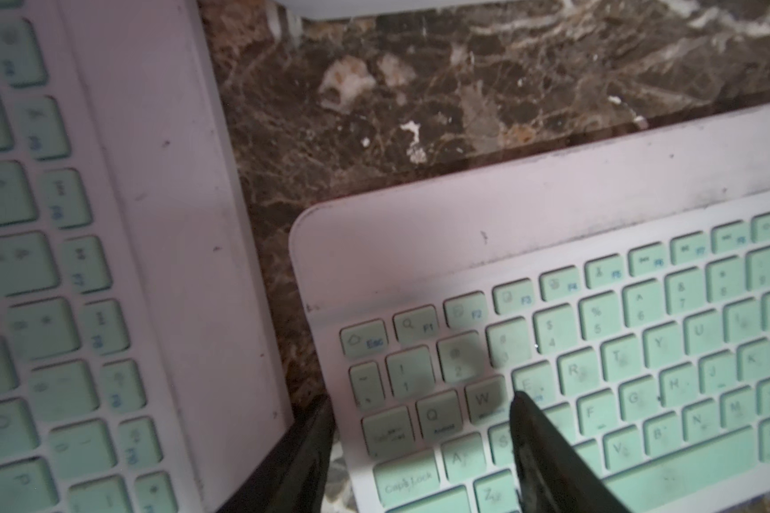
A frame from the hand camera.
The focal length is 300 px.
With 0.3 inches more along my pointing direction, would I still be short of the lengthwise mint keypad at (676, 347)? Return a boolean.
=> true
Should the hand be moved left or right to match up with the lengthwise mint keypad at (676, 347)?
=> I'd say right.
